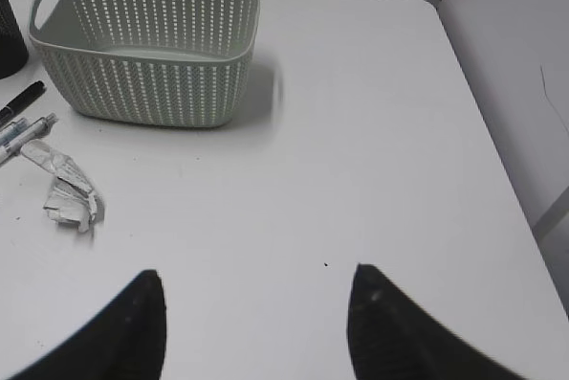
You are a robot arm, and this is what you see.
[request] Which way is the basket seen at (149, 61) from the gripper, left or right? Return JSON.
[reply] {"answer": "left"}
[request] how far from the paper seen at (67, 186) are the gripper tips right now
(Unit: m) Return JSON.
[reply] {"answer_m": 0.345}
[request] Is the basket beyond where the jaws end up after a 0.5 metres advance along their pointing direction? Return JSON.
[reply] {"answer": false}
